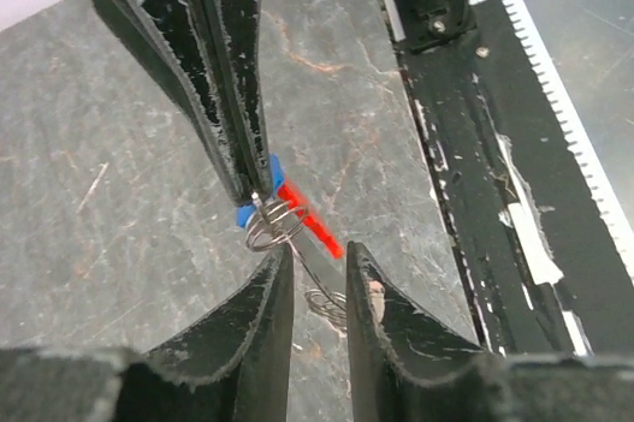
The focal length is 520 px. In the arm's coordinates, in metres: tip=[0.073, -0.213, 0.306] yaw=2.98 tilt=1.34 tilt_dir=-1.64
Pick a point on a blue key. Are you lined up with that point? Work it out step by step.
Blue key: at (247, 217)
Where the gripper would land if it went straight down: (468, 362)
Offset right in the picture ≈ -0.020 m
Offset up in the picture ≈ 0.013 m
Picture right, in the arm's axes = (cos(yaw), sin(yaw)) = (cos(2.98), sin(2.98)) = (-0.987, 0.161)
Picture up, in the arm's axes = (-sin(yaw), cos(yaw)) = (-0.161, -0.987)
Move = offset right × picture right + offset up × picture up = -0.020 × (-0.987, 0.161) + 0.013 × (-0.161, -0.987) = (0.018, -0.016) m
New position = tip + move = (0.073, -0.213) + (0.018, -0.016) = (0.091, -0.229) m
Distance to move = √(0.018² + (-0.016)²) = 0.024 m
Lined up (within 0.02 m)? 0.024 ≥ 0.02, so no
